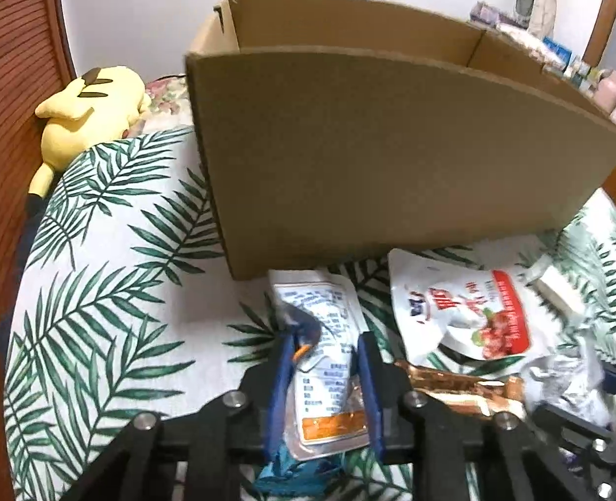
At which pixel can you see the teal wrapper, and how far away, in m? <291, 470>, 0.098 metres
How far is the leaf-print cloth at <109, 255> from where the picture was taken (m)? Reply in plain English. Roughly 0.174 metres.
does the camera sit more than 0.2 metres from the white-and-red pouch no
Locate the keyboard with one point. I'd need a view that shows the keyboard, and this one doesn't.
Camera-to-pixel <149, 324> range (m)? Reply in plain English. Looks like 0.148 metres.
